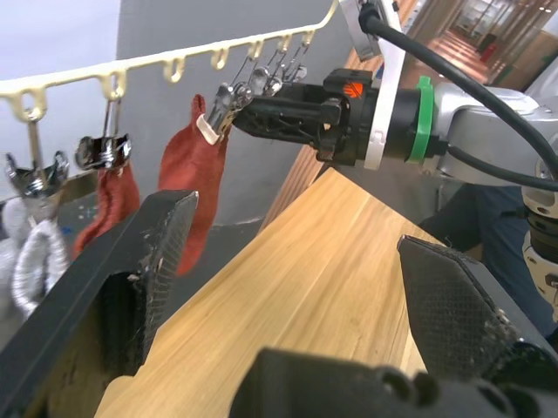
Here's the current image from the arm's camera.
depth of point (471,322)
7.0 centimetres.

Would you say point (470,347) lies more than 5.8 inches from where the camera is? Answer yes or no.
No.

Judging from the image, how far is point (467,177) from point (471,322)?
16.8 centimetres.

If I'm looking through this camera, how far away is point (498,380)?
6.2 centimetres.

